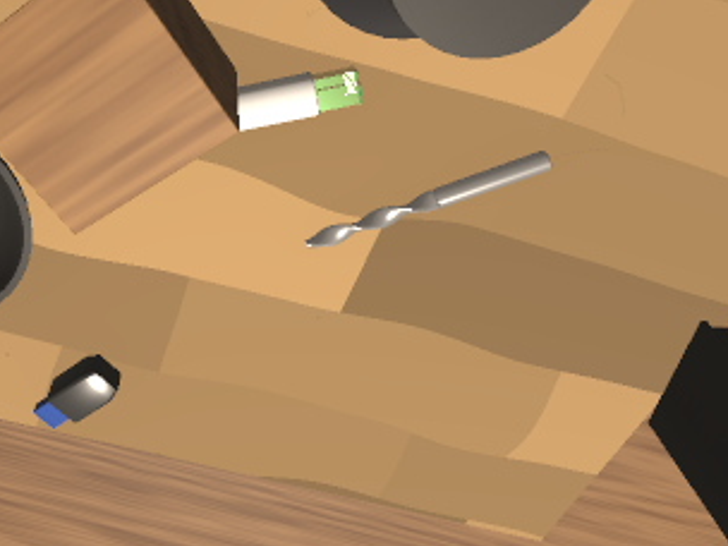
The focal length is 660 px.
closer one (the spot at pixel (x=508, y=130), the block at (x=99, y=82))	block at (x=99, y=82)
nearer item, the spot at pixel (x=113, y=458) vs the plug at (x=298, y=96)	plug at (x=298, y=96)
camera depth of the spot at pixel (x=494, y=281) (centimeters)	30
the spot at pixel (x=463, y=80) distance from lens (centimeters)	24
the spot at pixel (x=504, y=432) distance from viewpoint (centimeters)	35
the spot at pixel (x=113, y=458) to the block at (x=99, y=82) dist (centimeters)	22
